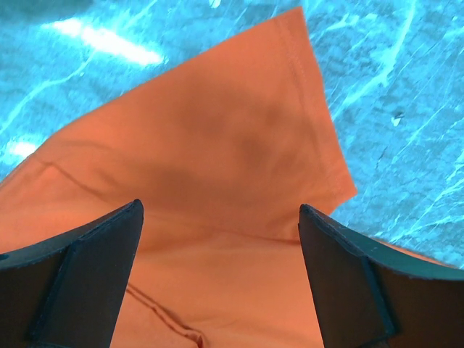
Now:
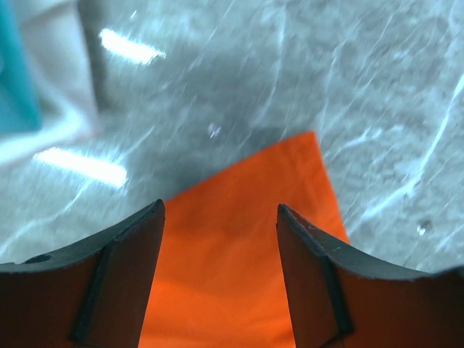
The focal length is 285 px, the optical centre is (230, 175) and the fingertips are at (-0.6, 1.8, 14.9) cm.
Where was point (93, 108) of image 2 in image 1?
out of view
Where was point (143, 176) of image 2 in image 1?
[151, 42]
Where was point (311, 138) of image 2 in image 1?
[299, 16]
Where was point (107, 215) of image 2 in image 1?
[117, 81]
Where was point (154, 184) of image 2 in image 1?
[161, 51]
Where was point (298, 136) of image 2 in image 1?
[287, 15]
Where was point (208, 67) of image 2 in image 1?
out of view
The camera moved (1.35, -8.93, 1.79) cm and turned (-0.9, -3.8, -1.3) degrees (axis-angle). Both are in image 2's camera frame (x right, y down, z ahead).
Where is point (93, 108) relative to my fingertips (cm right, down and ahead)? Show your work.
Match in image 1: out of view, so can't triangulate
Estimated depth ≈ 13.2 cm
Right of the camera = (x - centre x) * depth / focal length = (93 - 230) * 13.2 / 285 = -6.3 cm
Down from the camera = (y - centre y) * depth / focal length = (108 - 175) * 13.2 / 285 = -3.1 cm
From the fingertips = (right, down, depth) - fingertips = (-6.3, -3.1, 13.2) - (-0.6, 1.8, 14.9) = (-5.7, -4.9, -1.7) cm
Between the fingers? no
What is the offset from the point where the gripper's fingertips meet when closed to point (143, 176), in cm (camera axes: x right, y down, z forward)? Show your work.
Match in image 1: (151, 42)
Lens distortion: small
Corrected for the turn = (151, 42) rotated by (0.9, 3.8, 1.3) degrees = (174, 37)
Shift in y = 37 - 176 = -139 px
Pixels from centre = 37 - 175 = -138 px
Depth = (focal length * move down - pixels from centre * move ahead) / shift = (285 * (-8.93) - (-138) * 1.79) / (-139) = (-2545.05 - (-247.02)) / (-139) = -2298.03 / (-139) = 16.5 cm
Right of the camera = (x - centre x) * depth / focal length = (143 - 230) * 16.5 / 285 = -5.0 cm
Down from the camera = (y - centre y) * depth / focal length = (176 - 175) * 16.5 / 285 = 0.1 cm
From the fingertips = (right, down, depth) - fingertips = (-5.0, 0.1, 16.5) - (-0.6, 1.8, 14.9) = (-4.4, -1.7, 1.6) cm
Between the fingers? no
